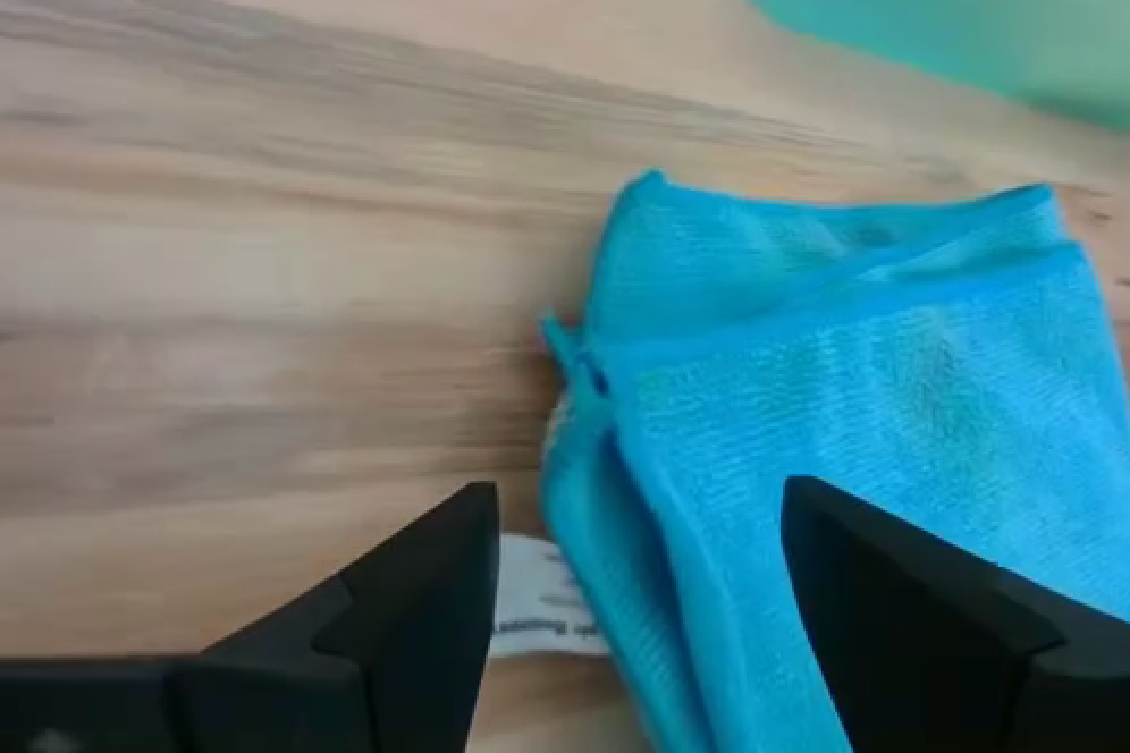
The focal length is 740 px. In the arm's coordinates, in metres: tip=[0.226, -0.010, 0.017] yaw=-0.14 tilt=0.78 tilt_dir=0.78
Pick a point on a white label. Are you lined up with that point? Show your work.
White label: pixel (545, 622)
Where the gripper would land if lowered vertically: (564, 520)
Gap right in the image ≈ 0.000 m
Gap up in the image ≈ -0.017 m
Image right, in the arm's axes = (cos(yaw), sin(yaw)) = (cos(-0.14), sin(-0.14)) = (0.990, -0.140)
Image up, in the arm's axes = (-sin(yaw), cos(yaw)) = (0.140, 0.990)
Move = gap right × image right + gap up × image up = 0.000 × (0.990, -0.140) + (-0.017) × (0.140, 0.990) = (-0.002, -0.017) m
New position = tip + move = (0.226, -0.010) + (-0.002, -0.017) = (0.224, -0.027) m
Length of the move = √((-0.002)² + (-0.017)²) = 0.017 m
Lined up (within 0.02 m)? 0.017 < 0.02, so yes
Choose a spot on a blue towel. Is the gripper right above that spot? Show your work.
Blue towel: pixel (863, 345)
Where the gripper would land if lowered vertically: (564, 520)
Gap right in the image ≈ 0.072 m
Gap up in the image ≈ 0.040 m
Image right, in the arm's axes = (cos(yaw), sin(yaw)) = (cos(-0.14), sin(-0.14)) = (0.990, -0.140)
Image up, in the arm's axes = (-sin(yaw), cos(yaw)) = (0.140, 0.990)
Move = gap right × image right + gap up × image up = 0.072 × (0.990, -0.140) + 0.040 × (0.140, 0.990) = (0.077, 0.030) m
New position = tip + move = (0.226, -0.010) + (0.077, 0.030) = (0.303, 0.020) m
Length of the move = √(0.077² + 0.030²) = 0.083 m
Lined up (within 0.02 m)? 0.083 ≥ 0.02, so no
